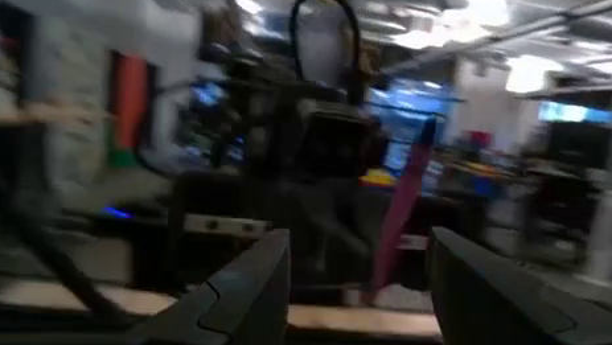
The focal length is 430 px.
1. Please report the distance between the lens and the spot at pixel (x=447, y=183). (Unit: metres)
5.1
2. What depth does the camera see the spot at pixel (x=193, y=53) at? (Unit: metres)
5.2
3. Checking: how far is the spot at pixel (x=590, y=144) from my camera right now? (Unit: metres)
4.1
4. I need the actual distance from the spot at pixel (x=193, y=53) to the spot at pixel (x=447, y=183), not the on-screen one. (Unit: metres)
3.4
